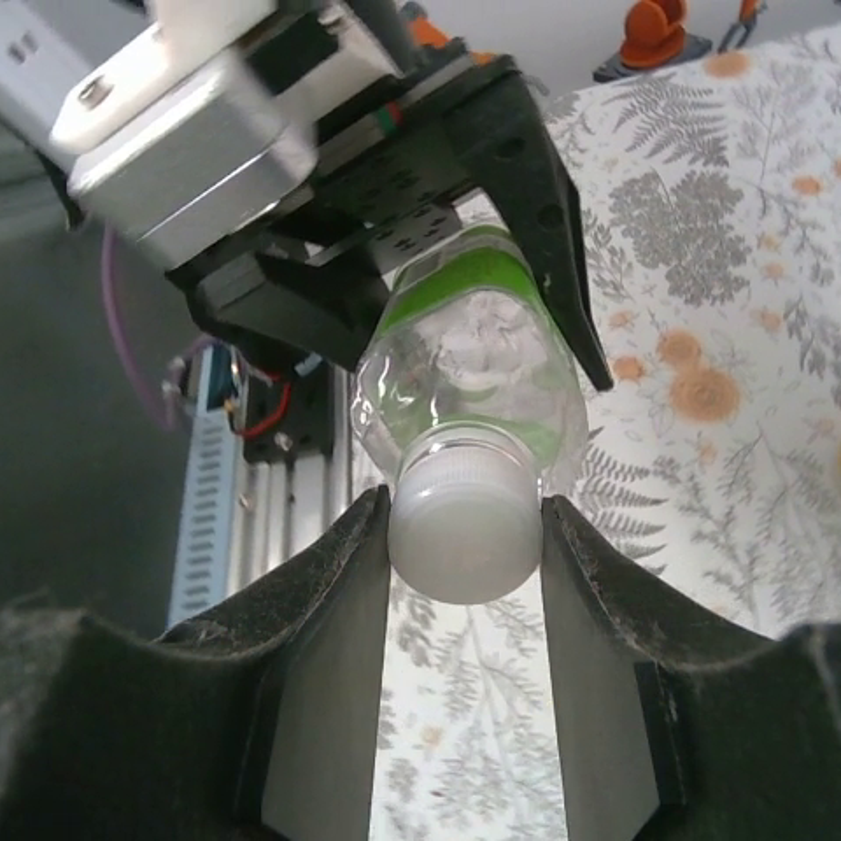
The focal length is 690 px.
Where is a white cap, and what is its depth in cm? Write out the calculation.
Position in the image: (466, 526)
Edges: (466, 440), (466, 603)
Size in pixels = 603 - 440 = 163 px
True size ~ 3.5 cm
Distance from the camera = focal length * true size / size in pixels = 690 * 3.5 / 163 = 14.8 cm
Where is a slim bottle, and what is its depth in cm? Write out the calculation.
Position in the image: (466, 398)
Edges: (364, 447), (579, 387)
Size in pixels = sqrt((579 - 364)**2 + (447 - 387)**2) = 223 px
True size ~ 6.0 cm
Distance from the camera = focal length * true size / size in pixels = 690 * 6.0 / 223 = 18.6 cm
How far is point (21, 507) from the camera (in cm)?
55.1
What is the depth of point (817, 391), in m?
0.457
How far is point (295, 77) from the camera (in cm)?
12.6
